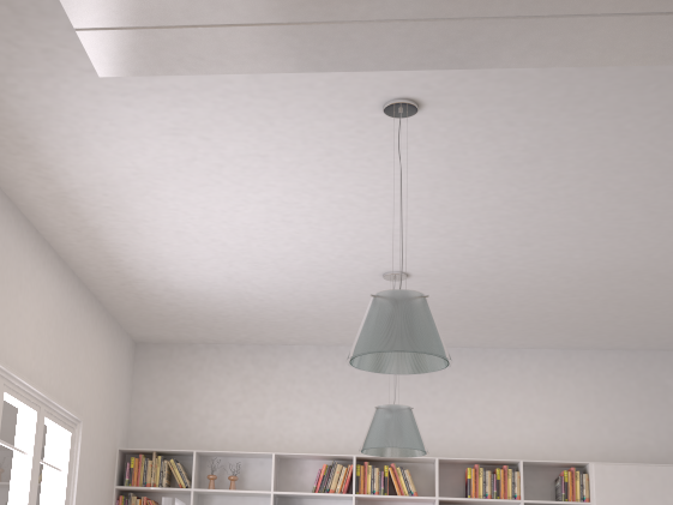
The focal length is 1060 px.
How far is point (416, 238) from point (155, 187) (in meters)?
1.73

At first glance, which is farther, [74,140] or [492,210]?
[492,210]

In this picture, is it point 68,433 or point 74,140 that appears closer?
point 74,140

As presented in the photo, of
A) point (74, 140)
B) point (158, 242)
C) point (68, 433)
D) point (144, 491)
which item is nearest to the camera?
point (74, 140)

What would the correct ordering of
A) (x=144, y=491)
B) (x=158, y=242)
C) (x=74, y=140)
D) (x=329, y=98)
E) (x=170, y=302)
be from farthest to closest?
(x=144, y=491), (x=170, y=302), (x=158, y=242), (x=74, y=140), (x=329, y=98)

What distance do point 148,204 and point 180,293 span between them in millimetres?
1808

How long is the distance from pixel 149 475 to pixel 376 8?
5.78 metres

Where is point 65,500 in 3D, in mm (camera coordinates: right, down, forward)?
(-1927, 1768, 7370)

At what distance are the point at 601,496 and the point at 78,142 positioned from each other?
17.1ft

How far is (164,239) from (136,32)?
113 inches

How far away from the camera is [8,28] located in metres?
4.46

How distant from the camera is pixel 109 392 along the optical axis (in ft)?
28.2

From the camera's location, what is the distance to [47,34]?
4511mm

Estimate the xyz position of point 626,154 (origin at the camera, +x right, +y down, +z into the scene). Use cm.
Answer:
(146, -49, 560)

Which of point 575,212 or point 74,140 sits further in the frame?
point 575,212

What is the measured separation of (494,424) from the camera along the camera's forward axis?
915cm

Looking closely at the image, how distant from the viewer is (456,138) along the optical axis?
5.44 m

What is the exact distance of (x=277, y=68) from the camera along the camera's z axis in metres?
4.43

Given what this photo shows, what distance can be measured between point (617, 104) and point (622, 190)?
3.40ft

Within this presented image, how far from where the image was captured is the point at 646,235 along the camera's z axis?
6.70 metres

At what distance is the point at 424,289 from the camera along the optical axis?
25.7ft

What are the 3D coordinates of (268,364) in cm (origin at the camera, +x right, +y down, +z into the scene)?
(-61, 99, 941)

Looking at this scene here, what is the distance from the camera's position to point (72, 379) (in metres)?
7.54
